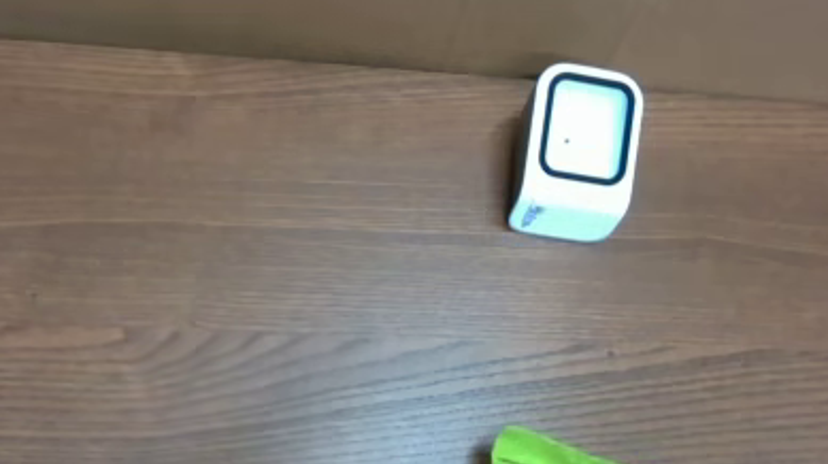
I want to know how far the white barcode scanner is from the camera. Answer in a sentence.

The white barcode scanner is at a depth of 21.7in.

Please work out how wide the white barcode scanner is. Answer in a sentence.

For the white barcode scanner, the width is 3.7in.

how long is the white barcode scanner actually, not in the image
Answer in a sentence.

Judging from the image, the white barcode scanner is about 5.5in long.

